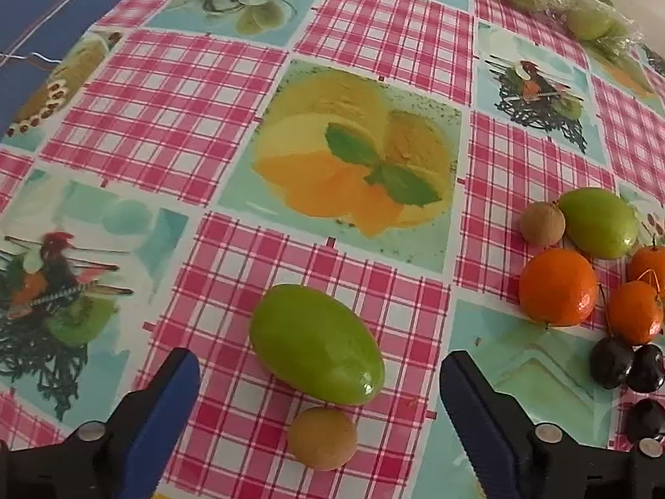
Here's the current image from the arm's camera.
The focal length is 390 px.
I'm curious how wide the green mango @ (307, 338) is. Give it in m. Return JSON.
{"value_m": 0.035}
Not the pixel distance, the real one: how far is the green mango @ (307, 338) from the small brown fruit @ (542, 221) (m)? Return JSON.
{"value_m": 0.133}
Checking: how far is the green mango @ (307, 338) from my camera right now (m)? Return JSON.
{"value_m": 0.130}
